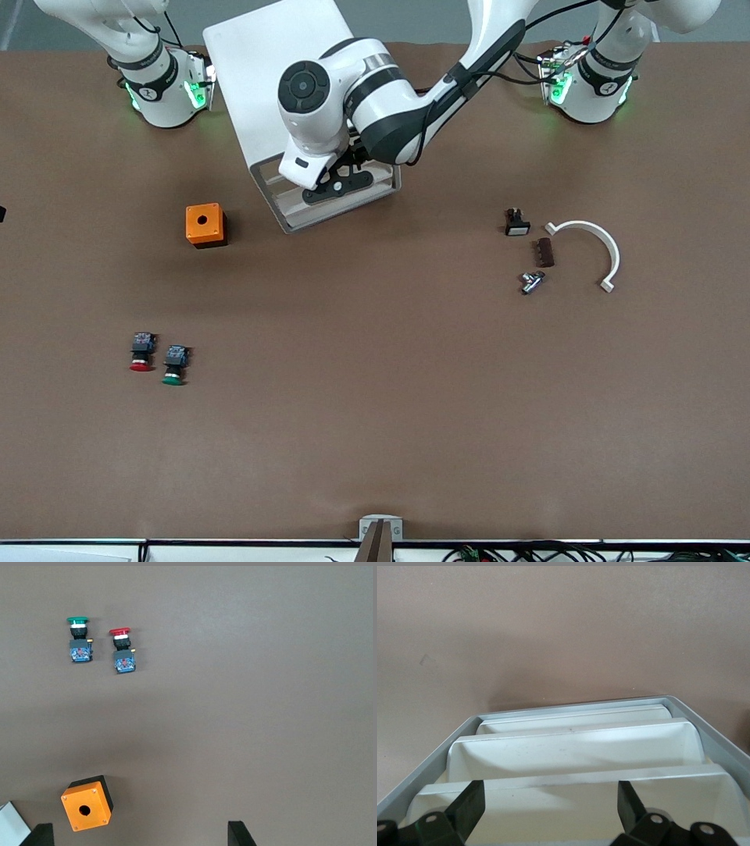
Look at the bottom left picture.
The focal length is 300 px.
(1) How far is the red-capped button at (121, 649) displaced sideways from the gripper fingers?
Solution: 2.3 inches to the left.
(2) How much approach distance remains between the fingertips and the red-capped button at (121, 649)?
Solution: 15.4 inches ahead.
